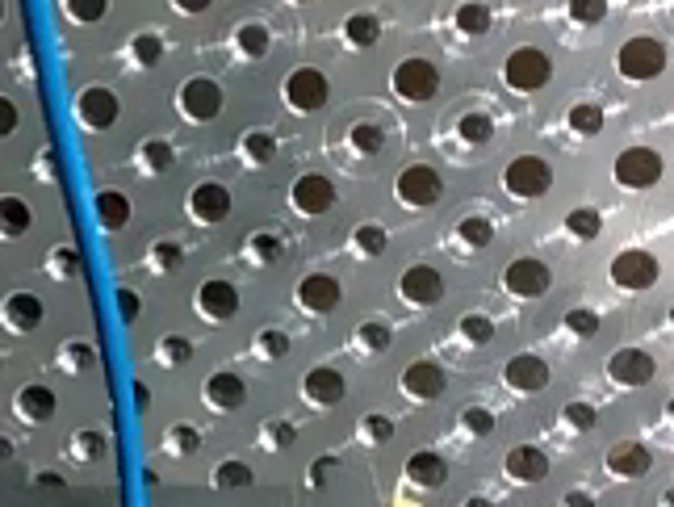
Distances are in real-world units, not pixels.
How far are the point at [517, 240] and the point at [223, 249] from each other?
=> Straight line: 57 mm.
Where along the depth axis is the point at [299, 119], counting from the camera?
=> Approximately 244 mm.
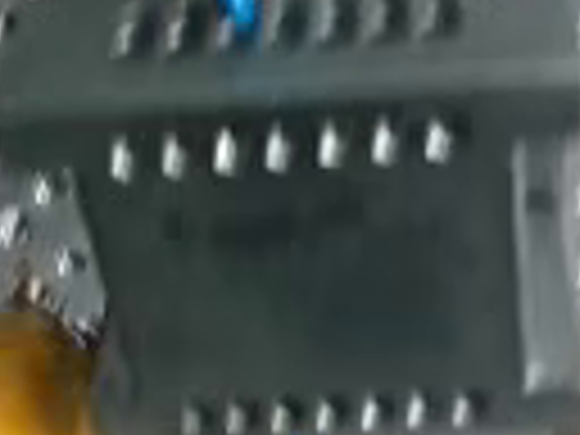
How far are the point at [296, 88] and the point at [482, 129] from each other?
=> Straight line: 15 mm.
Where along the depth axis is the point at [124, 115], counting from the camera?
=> Approximately 106 mm.
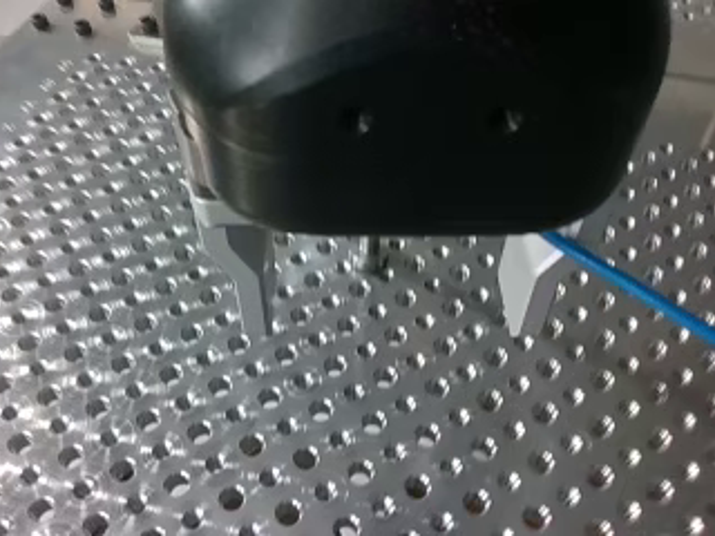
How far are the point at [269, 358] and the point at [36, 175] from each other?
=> Straight line: 164 mm.
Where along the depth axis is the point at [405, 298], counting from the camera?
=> Approximately 287 mm.
